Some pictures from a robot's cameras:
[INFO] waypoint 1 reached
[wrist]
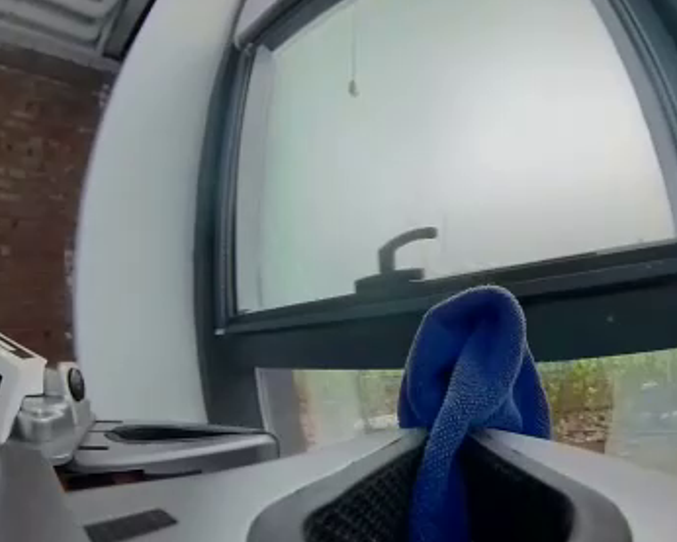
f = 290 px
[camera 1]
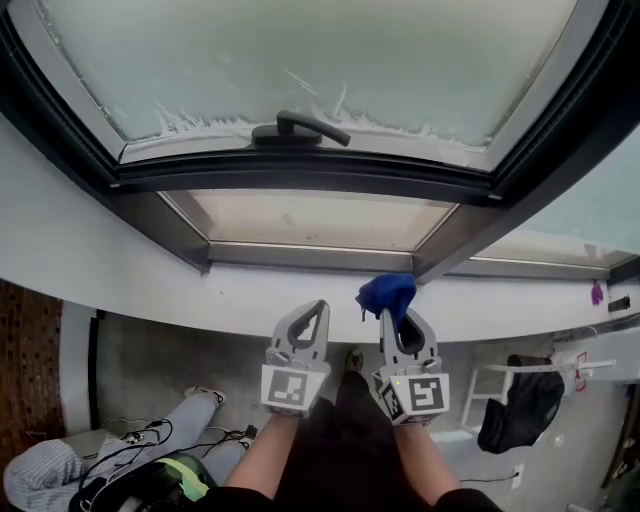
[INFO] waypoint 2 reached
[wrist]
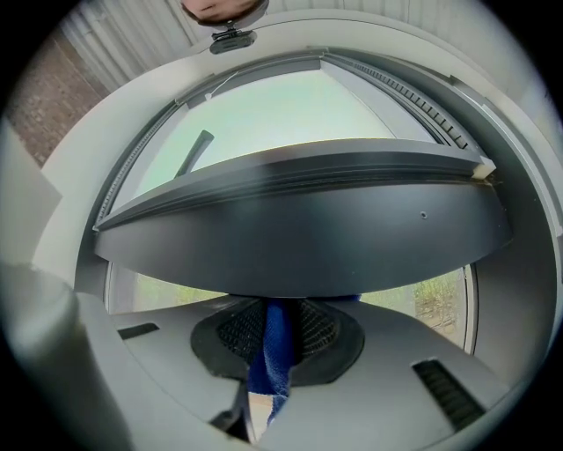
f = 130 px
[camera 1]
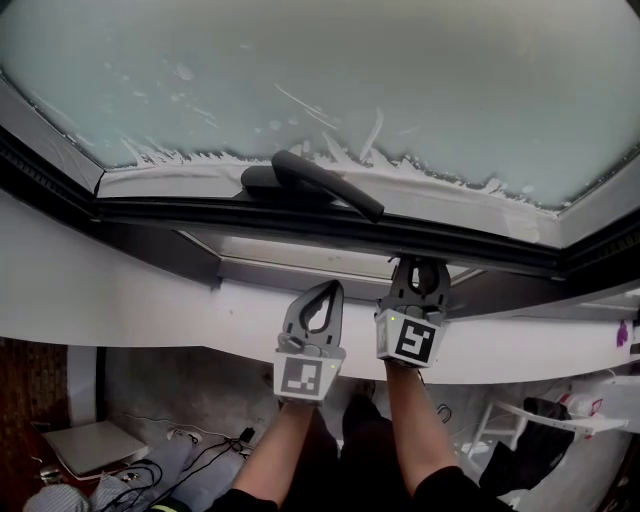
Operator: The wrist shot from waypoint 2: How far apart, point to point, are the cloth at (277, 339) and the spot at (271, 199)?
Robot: About 11.3 centimeters
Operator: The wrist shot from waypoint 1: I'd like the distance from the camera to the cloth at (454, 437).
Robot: About 8.8 centimeters
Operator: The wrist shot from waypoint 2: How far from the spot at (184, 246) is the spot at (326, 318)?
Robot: About 11.7 centimeters
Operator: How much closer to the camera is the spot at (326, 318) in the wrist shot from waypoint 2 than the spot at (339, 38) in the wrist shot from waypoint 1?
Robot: 53.5 centimeters
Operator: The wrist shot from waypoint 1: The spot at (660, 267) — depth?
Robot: About 16.1 centimeters
